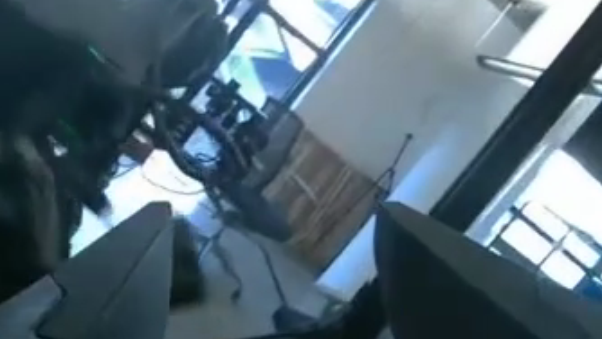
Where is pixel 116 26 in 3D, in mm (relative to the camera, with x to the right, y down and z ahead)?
(-83, -65, 253)

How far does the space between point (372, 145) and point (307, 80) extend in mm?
699

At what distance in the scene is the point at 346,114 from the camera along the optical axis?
4.382m

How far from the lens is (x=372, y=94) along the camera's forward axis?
14.443 feet

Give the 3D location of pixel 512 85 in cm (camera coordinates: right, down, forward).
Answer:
(159.7, -64.8, 462.4)

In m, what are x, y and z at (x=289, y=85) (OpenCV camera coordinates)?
(-0.094, -0.616, 4.266)

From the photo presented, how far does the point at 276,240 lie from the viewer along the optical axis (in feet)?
14.173

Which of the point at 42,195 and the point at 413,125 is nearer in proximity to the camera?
the point at 42,195

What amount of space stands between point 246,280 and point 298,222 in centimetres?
76.4

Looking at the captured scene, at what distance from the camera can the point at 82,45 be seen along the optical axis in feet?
0.756

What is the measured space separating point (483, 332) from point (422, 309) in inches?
0.64

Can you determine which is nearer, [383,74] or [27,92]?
[27,92]

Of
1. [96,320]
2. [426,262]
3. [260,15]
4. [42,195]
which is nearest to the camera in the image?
[96,320]

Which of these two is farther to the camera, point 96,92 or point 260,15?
point 260,15

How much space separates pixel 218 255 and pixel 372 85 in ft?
5.517

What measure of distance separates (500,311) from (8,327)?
5.4 cm

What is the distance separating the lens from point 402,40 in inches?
172.55

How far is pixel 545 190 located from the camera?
4797 mm

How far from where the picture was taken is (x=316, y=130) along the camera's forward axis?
4343 millimetres

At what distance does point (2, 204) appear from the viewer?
0.209 metres

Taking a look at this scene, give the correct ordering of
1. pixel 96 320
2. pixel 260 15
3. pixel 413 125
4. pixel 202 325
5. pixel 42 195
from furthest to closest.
pixel 413 125 → pixel 260 15 → pixel 202 325 → pixel 42 195 → pixel 96 320

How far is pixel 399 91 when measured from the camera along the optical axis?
14.603ft

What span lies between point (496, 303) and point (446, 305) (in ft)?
0.039
